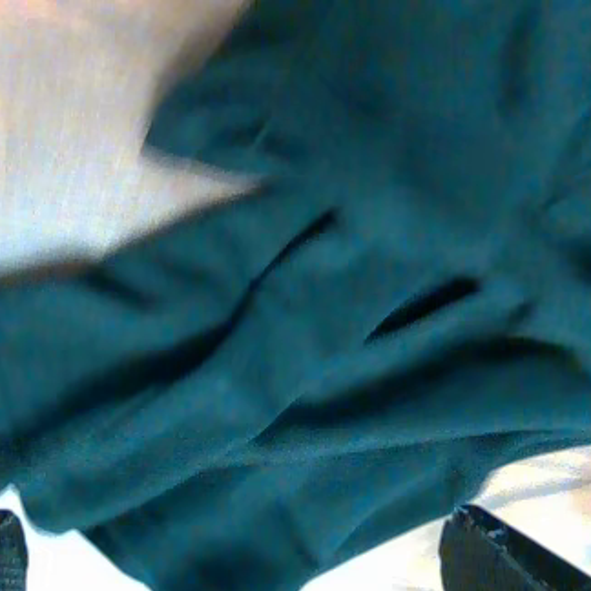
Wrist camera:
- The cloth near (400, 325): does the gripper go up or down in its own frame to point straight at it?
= down
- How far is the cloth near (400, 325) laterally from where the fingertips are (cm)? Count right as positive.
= 7.7
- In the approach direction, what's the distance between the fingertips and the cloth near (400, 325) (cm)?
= 18.1
